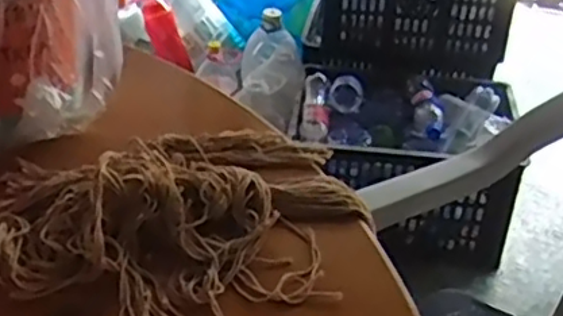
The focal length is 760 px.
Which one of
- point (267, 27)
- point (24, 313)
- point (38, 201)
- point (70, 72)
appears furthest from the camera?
point (267, 27)

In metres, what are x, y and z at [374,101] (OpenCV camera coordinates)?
(0.210, -0.125, 1.704)

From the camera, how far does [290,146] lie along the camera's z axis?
0.663 metres

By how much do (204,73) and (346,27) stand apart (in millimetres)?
351

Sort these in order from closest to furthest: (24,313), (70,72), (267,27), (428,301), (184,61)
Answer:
(24,313), (70,72), (428,301), (267,27), (184,61)

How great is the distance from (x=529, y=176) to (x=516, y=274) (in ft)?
1.137

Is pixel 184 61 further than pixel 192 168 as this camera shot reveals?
Yes

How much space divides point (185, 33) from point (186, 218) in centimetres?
166.7

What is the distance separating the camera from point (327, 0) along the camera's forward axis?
180.4 cm

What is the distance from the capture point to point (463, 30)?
5.750 ft

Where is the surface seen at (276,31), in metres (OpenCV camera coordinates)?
(-0.012, -0.313, 1.916)

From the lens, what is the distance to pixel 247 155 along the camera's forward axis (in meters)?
0.647

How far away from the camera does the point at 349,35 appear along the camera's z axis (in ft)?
5.942

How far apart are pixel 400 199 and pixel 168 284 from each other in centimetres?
42.9

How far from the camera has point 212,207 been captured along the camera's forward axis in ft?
1.844

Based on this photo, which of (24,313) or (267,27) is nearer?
(24,313)

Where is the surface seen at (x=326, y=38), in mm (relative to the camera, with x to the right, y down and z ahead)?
(108, -286, 1843)

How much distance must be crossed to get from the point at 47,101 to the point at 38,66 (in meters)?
0.034

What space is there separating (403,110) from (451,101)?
0.110 m

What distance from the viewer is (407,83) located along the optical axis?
1771 millimetres

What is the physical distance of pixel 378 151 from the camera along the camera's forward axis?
1.523 metres

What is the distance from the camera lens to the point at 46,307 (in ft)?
1.646

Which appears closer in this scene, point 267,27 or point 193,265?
point 193,265
